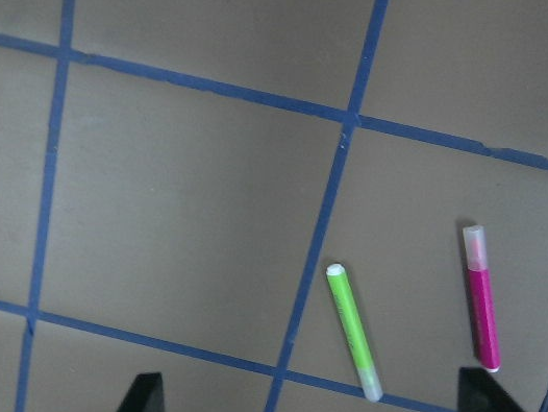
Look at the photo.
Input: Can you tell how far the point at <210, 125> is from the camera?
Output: 398 mm
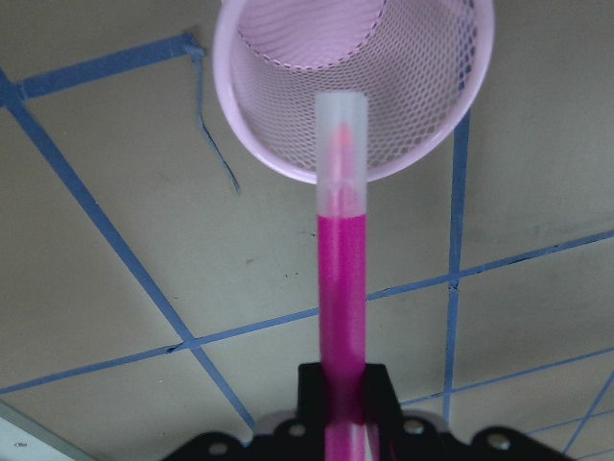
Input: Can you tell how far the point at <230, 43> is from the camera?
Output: 129 mm
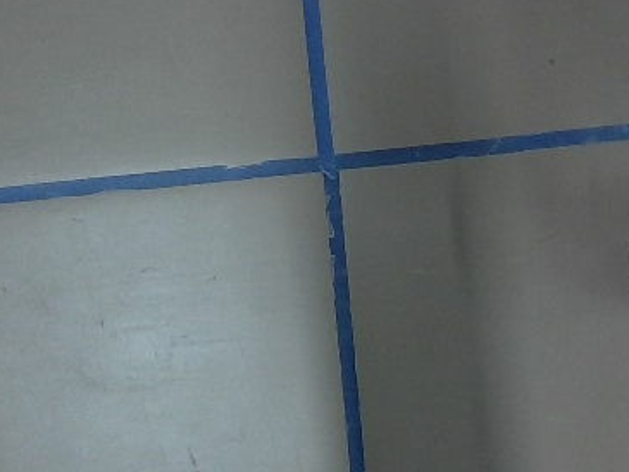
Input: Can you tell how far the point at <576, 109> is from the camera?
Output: 501 mm
